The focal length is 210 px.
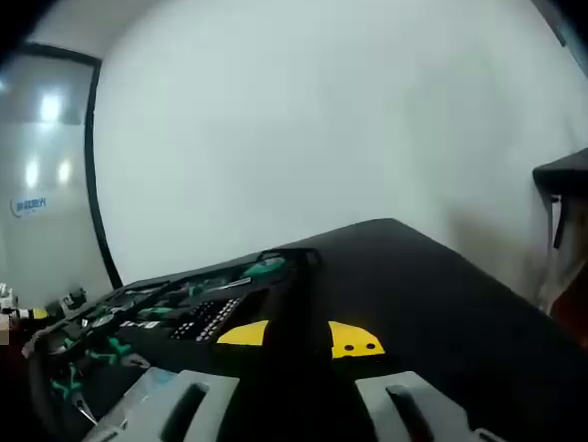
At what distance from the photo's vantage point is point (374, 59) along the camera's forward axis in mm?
440

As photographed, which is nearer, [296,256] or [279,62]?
[296,256]

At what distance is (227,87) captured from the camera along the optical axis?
1.771 feet

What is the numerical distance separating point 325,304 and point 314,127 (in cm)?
48.5

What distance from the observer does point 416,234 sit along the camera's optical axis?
1.023 feet

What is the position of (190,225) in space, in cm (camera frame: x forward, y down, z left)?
(65.1, 1.4, 35.0)

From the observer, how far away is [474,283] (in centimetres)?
12.5

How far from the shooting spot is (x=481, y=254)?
483 mm

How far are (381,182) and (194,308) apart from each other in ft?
1.660

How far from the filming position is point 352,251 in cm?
27.9

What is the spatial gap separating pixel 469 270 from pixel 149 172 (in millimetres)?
908

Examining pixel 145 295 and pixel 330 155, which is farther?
pixel 330 155

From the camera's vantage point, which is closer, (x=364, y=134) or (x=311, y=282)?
(x=311, y=282)

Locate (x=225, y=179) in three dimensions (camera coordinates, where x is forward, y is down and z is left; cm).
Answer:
(59.7, -12.4, 20.5)

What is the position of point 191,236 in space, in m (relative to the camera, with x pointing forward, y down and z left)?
(0.658, 0.051, 0.351)

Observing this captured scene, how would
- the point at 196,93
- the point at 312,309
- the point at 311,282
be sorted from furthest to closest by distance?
the point at 196,93, the point at 311,282, the point at 312,309

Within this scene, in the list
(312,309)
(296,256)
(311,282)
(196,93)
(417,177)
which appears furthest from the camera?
(196,93)

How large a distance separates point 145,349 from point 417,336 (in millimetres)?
217

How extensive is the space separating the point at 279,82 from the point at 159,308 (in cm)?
60.7

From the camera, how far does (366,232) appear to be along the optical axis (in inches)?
15.74

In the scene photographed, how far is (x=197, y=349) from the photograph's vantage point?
13.0 cm

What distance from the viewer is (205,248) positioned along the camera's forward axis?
65.5cm

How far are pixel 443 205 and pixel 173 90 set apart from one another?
3.208ft
